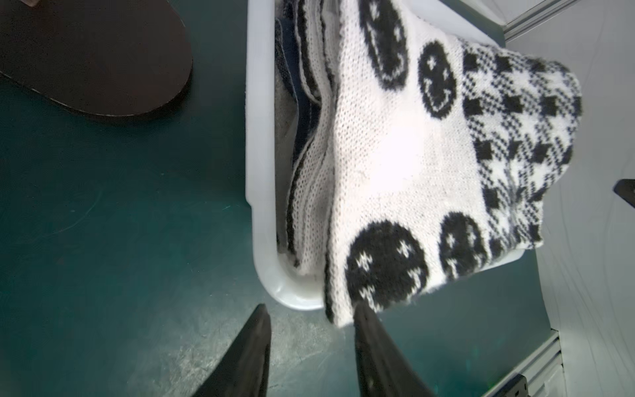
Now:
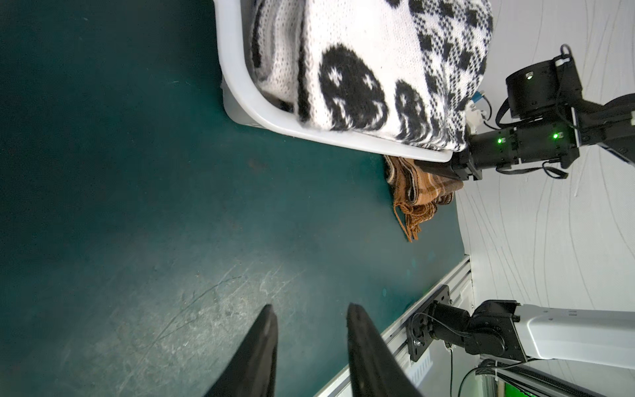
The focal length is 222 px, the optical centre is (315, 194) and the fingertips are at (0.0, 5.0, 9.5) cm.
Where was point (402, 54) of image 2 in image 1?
[452, 173]
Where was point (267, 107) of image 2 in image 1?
[298, 293]
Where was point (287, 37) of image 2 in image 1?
[317, 222]
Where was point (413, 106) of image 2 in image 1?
[465, 240]
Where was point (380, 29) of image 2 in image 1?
[425, 155]
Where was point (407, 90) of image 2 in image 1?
[457, 225]
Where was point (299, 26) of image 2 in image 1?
[328, 216]
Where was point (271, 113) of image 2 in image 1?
[301, 296]
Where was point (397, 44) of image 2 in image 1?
[447, 161]
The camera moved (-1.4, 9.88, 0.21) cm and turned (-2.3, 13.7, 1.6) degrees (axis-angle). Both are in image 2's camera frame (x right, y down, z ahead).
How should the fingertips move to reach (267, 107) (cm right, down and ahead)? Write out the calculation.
Match in image 1: (298, 293)
Lens distortion: small
Without the rotation = (298, 293) rotated by (2.3, -13.7, -1.6) degrees = (246, 288)
Parallax in y = 288 − 107 = 181 px
Pixels from centre = 288 − 194 = 94 px
Depth = (focal length × move down − pixels from centre × move ahead) ÷ parallax = (222 × 9.88 − 94 × 0.21) ÷ 181 = (2193.36 − 19.74) ÷ 181 = 2173.62 ÷ 181 = 12.0 cm
Right of the camera ≈ -2.6 cm
Down from the camera ≈ -4.4 cm
Offset = (right, down, depth) − fingertips = (-2.6, -4.4, 12.0) − (0.0, 5.0, 9.5) = (-2.6, -9.4, 2.5) cm
Between the fingers? no
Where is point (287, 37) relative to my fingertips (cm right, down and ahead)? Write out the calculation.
Match in image 1: (317, 222)
Lens distortion: small
Without the rotation = (317, 222) rotated by (2.3, -13.7, -1.6) degrees = (264, 214)
Parallax in y = 214 − 37 = 177 px
Pixels from centre = 214 − 194 = 20 px
Depth = (focal length × move down − pixels from centre × move ahead) ÷ parallax = (222 × 9.88 − 20 × 0.21) ÷ 177 = (2193.36 − 4.2) ÷ 177 = 2189.16 ÷ 177 = 12.4 cm
Right of the camera ≈ -1.6 cm
Down from the camera ≈ -8.2 cm
Offset = (right, down, depth) − fingertips = (-1.6, -8.2, 12.4) − (0.0, 5.0, 9.5) = (-1.6, -13.2, 2.9) cm
Between the fingers? no
